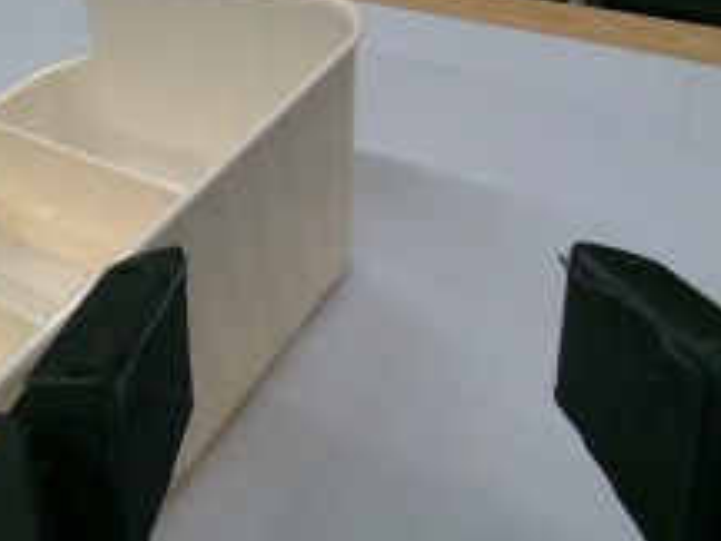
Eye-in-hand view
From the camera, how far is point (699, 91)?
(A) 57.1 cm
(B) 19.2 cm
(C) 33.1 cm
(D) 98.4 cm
C
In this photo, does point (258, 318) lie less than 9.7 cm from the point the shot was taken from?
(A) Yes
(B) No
B
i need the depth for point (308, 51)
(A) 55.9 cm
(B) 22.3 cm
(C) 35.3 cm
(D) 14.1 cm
B
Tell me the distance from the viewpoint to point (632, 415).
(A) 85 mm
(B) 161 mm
A
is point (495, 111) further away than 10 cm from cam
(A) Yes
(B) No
A
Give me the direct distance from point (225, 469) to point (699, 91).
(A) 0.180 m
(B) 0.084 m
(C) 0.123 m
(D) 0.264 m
D
